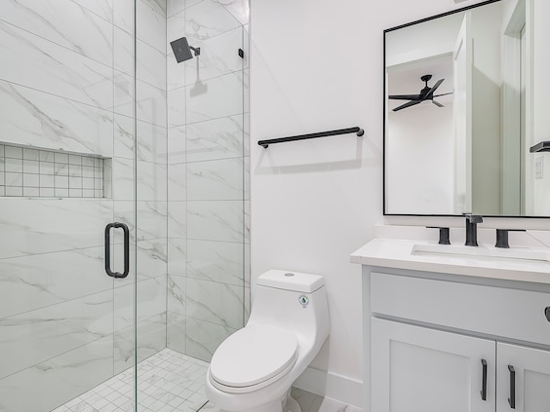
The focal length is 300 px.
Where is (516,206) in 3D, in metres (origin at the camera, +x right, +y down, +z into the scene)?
(0.98, 0.00, 1.22)

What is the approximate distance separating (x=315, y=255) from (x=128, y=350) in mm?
1206

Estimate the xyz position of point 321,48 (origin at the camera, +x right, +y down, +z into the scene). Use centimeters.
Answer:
(25, -84, 160)

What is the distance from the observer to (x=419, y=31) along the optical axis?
4.55 feet

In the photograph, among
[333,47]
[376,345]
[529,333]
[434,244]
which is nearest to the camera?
[529,333]

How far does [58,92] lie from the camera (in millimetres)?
1508

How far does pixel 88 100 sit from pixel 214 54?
0.75m

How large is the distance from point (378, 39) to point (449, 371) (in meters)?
1.43

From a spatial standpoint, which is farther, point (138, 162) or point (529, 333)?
point (138, 162)

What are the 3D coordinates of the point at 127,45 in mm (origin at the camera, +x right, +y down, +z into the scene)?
(-924, -1004, 1852)

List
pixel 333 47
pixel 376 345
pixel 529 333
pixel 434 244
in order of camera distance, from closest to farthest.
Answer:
pixel 529 333 < pixel 376 345 < pixel 434 244 < pixel 333 47

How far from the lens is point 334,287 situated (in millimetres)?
1572

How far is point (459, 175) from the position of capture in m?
1.33

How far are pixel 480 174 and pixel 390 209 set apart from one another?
15.3 inches

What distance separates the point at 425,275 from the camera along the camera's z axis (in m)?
0.94

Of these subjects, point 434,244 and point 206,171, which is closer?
point 434,244

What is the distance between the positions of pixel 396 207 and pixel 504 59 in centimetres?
74

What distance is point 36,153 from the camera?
4.80 ft

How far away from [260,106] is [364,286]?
1219 mm

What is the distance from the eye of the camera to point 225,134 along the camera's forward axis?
1787 mm

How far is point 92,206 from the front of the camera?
1664 mm

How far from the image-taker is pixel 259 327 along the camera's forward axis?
145 centimetres

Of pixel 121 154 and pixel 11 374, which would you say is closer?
pixel 11 374
